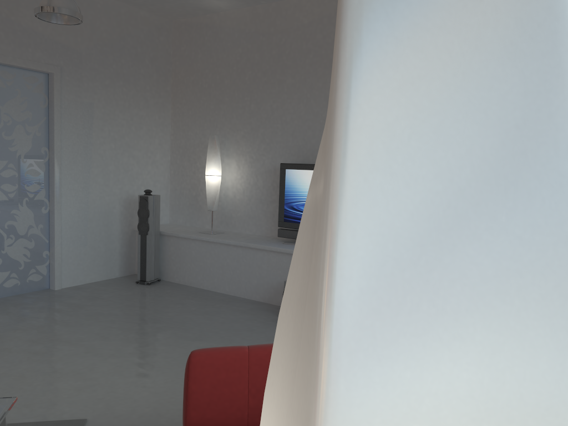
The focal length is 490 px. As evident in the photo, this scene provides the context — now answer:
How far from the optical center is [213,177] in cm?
615

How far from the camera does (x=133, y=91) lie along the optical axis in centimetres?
643

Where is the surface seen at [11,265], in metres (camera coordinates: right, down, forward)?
(-2.97, 0.57, 5.38)

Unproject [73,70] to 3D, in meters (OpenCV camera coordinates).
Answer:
(-2.44, -1.65, 5.70)

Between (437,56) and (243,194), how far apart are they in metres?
6.11

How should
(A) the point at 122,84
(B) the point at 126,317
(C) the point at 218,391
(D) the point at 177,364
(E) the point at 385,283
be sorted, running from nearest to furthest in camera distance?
1. (E) the point at 385,283
2. (C) the point at 218,391
3. (D) the point at 177,364
4. (B) the point at 126,317
5. (A) the point at 122,84

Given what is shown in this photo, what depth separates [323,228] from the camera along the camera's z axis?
29 centimetres

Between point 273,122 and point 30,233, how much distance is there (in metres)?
3.08

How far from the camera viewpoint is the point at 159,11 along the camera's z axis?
21.2ft

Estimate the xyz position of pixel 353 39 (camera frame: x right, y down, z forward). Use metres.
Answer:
(0.04, -0.11, 0.30)

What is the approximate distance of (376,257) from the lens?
284 mm

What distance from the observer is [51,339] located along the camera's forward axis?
4152 millimetres

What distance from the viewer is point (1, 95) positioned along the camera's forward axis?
16.9 ft

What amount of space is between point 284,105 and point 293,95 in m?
0.16

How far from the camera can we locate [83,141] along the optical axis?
5.88 m

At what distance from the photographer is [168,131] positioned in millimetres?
6996

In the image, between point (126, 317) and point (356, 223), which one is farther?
point (126, 317)

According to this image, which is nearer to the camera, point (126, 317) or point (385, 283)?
point (385, 283)

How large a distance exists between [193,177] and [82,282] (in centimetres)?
198

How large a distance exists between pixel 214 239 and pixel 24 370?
8.71ft

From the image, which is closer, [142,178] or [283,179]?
[283,179]

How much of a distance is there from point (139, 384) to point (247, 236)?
2967 mm

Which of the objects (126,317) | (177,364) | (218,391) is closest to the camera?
(218,391)
